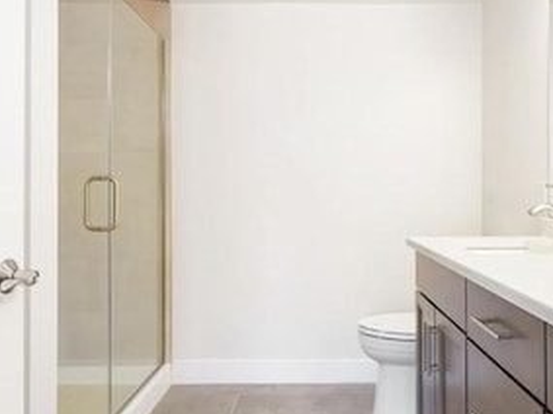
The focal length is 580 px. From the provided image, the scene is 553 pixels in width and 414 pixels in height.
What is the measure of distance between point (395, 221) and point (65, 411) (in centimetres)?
204

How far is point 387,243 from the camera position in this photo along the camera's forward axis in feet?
11.2

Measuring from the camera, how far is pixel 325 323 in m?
3.43

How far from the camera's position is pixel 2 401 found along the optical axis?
1.16 meters

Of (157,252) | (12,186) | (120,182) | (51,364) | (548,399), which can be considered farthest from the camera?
(157,252)

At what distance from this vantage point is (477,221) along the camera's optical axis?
11.0ft

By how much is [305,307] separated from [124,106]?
1.55 m

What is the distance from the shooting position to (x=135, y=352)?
9.70 feet

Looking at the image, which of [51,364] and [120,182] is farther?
[120,182]

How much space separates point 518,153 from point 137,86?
6.34ft

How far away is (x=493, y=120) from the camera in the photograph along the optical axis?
10.3 ft

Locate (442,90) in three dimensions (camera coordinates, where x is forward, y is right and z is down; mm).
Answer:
(3348, 991, -692)

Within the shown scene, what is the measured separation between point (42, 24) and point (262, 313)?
2.25 m

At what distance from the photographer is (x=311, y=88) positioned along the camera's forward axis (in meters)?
3.40

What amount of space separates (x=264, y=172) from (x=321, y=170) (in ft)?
1.11

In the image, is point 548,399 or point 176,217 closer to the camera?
point 548,399

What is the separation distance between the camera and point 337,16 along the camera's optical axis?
3.38 m

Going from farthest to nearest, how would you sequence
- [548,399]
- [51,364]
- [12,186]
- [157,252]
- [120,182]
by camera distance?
[157,252]
[120,182]
[51,364]
[12,186]
[548,399]

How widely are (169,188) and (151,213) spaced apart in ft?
0.97

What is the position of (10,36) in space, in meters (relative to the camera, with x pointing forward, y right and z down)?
(1.18, -0.53, -0.34)

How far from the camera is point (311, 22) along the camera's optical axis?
11.1 ft

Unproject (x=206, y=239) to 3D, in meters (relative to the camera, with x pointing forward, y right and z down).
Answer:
(3.47, -0.41, 0.19)

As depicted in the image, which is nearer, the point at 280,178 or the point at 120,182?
the point at 120,182
